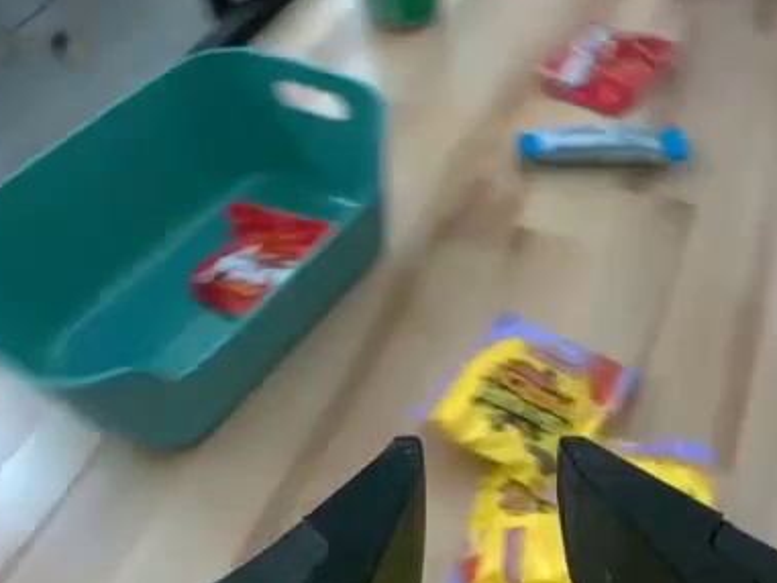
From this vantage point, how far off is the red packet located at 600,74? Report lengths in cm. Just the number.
44
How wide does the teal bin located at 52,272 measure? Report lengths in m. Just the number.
0.21
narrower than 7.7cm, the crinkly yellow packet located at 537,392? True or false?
True.
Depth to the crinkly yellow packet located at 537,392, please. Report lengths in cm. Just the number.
28
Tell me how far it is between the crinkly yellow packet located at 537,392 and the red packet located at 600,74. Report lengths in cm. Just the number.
26
